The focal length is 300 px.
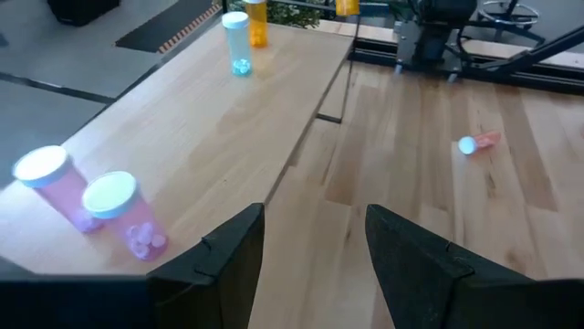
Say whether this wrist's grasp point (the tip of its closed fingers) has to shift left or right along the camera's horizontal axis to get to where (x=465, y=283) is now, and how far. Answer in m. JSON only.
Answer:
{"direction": "right", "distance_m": 0.024}

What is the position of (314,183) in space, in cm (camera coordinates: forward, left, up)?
(42.4, -2.9, -2.3)

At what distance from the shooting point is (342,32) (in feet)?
2.400

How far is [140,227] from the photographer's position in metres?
0.174

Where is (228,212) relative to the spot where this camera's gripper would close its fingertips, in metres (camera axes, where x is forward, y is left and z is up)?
(0.106, 0.058, -0.014)

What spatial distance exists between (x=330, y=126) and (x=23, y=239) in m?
0.410

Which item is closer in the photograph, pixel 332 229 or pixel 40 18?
pixel 332 229

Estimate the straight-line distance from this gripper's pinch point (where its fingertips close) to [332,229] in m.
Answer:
0.273

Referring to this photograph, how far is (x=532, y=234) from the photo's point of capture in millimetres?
366

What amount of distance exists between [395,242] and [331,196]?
1.066 feet

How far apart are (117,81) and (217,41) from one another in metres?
2.109

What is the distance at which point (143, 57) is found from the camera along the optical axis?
233.6 centimetres

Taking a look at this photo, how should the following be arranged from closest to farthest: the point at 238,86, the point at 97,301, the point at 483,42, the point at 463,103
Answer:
1. the point at 97,301
2. the point at 238,86
3. the point at 463,103
4. the point at 483,42

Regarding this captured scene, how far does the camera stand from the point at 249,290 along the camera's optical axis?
0.080 m

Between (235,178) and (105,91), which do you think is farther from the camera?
(105,91)

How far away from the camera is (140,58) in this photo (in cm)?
231.4

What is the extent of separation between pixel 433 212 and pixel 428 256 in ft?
1.171

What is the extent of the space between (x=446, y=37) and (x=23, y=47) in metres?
3.195

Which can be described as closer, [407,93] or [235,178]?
[235,178]

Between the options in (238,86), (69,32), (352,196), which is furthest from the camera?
(69,32)

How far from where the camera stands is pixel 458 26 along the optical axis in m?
0.552

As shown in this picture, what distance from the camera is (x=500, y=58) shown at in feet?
1.965

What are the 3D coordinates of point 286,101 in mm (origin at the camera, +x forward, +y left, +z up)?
(304, 7, 67)

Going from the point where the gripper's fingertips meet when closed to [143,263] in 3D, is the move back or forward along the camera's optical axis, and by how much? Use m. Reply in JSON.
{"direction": "forward", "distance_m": 0.081}

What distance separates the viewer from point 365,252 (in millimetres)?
353

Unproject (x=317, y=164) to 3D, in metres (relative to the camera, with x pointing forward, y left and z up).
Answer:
(0.448, -0.035, 0.004)

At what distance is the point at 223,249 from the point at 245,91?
10.54 inches
